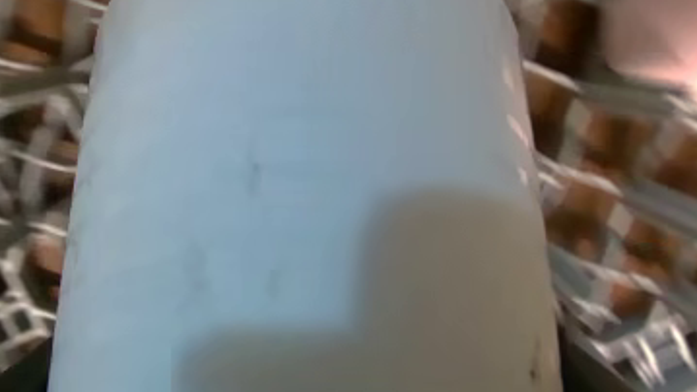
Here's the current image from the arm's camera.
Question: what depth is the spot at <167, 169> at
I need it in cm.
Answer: about 7.3 cm

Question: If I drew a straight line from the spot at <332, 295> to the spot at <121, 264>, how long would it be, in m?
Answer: about 0.025 m

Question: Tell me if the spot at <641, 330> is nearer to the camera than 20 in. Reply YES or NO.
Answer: YES

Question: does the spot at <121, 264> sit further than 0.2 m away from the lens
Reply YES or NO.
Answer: NO

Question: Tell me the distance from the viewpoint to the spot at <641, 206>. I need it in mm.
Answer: about 287 mm

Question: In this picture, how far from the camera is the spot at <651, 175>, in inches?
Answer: about 12.4 in

